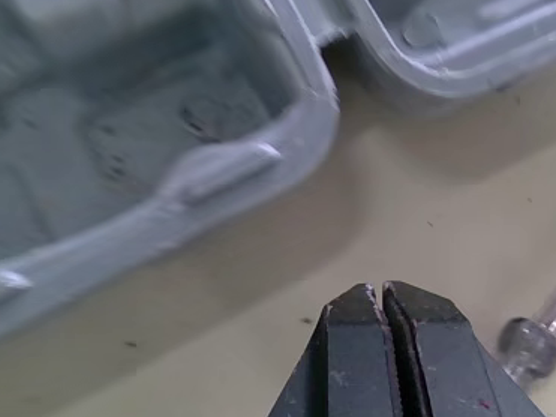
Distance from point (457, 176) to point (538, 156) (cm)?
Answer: 1.8 centimetres
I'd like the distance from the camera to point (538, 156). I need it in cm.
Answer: 11.8 centimetres
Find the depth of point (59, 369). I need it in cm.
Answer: 10.0 centimetres
